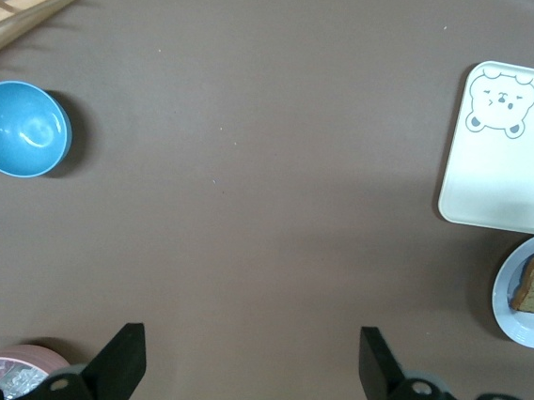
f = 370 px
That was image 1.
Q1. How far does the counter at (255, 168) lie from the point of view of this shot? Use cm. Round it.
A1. 60

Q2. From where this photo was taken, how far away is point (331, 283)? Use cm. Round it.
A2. 63

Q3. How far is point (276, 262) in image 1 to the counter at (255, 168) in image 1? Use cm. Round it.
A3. 17

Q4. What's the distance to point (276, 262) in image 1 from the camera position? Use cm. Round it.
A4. 62

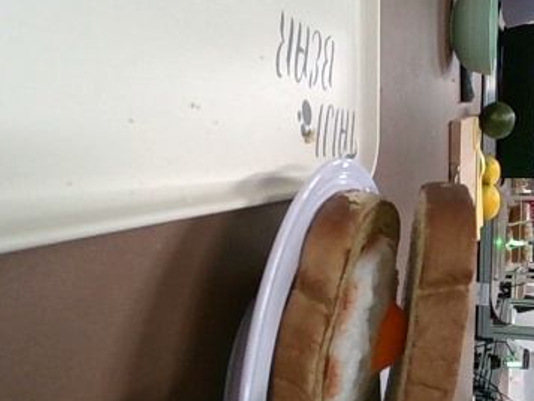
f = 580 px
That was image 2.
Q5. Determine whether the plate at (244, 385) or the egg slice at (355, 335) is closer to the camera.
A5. plate

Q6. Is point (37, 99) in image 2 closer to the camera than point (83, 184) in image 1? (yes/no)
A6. yes

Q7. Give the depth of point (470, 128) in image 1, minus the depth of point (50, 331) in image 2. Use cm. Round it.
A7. 45

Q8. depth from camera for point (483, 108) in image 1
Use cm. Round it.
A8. 59

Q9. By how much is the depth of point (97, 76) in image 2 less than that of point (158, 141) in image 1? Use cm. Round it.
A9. 42

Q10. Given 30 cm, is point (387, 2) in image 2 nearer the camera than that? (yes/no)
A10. no

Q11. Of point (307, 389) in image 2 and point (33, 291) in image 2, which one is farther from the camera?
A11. point (307, 389) in image 2

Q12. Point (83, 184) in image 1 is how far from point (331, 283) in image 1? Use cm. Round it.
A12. 45

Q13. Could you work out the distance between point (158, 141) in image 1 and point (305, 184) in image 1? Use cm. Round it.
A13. 25

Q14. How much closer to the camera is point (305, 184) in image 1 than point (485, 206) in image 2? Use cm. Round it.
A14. 52

